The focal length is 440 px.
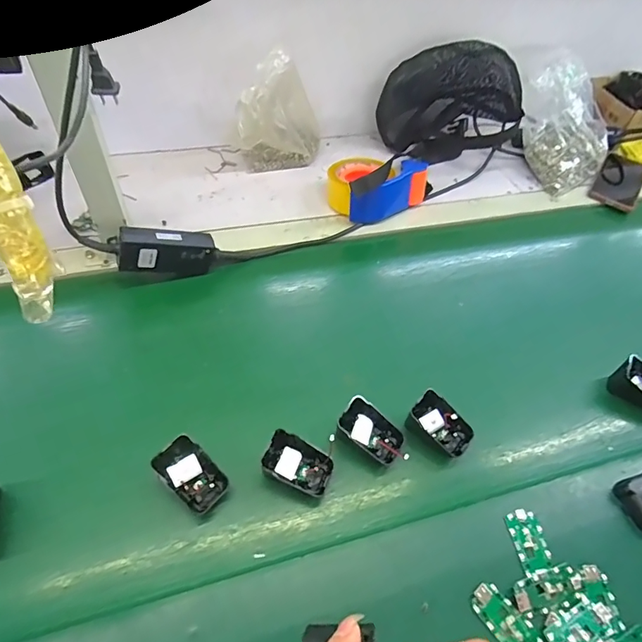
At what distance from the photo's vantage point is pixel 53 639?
0.348m

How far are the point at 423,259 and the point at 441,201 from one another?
13.3 centimetres

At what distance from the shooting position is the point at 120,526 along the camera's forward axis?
1.462 feet

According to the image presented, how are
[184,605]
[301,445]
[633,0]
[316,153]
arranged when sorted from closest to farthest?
[184,605] → [301,445] → [316,153] → [633,0]

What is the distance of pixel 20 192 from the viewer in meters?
0.137

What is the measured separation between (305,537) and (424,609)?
4.65 inches

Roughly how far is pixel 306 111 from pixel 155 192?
0.287 m

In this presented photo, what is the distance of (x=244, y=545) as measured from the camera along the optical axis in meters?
0.406

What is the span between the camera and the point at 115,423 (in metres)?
0.482

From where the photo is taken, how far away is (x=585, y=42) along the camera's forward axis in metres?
1.259

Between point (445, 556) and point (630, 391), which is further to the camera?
point (630, 391)

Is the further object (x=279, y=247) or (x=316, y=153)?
(x=316, y=153)

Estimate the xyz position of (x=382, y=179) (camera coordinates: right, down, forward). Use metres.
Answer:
(0.093, -0.213, 0.672)

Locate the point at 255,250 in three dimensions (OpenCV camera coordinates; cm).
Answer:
(-9.3, -10.1, 63.8)

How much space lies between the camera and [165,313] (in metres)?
0.557

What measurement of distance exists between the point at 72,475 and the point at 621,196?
107.4cm

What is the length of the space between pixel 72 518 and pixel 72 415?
102 millimetres

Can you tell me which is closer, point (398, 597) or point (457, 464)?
point (398, 597)

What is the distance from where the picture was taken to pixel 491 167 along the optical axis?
83.5cm

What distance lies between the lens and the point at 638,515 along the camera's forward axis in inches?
17.50

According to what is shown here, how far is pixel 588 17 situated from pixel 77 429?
5.112 feet

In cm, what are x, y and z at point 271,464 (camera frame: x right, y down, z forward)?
(-4.9, 14.0, 43.5)

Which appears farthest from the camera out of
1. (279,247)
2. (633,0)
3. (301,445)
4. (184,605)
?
(633,0)
